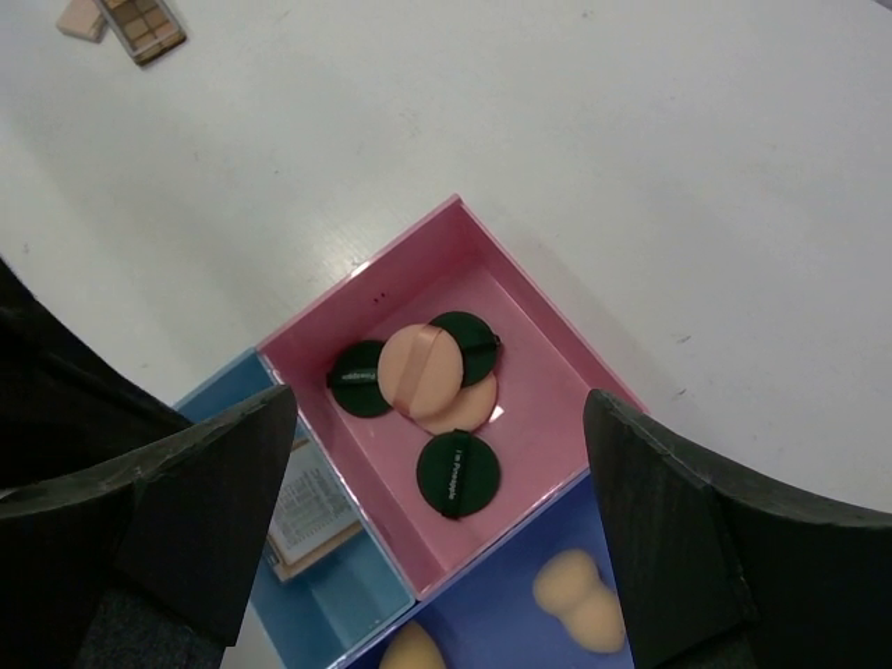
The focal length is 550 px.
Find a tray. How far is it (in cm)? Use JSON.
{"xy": [448, 265], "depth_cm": 37.4}
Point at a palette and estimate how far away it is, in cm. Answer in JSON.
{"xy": [147, 28], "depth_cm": 48.8}
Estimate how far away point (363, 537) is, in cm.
34.4
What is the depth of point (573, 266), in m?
0.38
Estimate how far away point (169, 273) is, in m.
0.42
